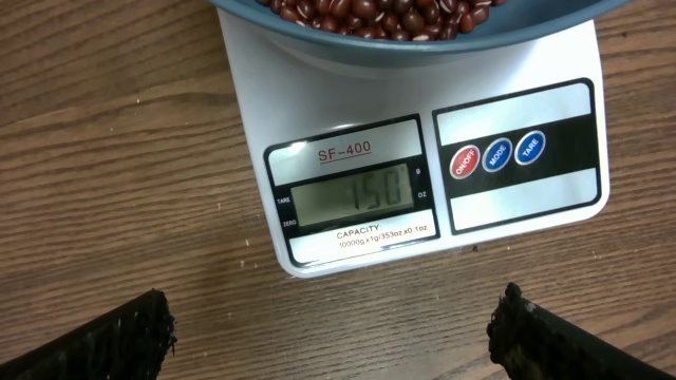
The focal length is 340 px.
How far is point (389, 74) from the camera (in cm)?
14.3
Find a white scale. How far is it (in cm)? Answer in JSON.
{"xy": [433, 157], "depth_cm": 14.8}
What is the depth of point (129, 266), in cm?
17.2
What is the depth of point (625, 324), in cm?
17.1
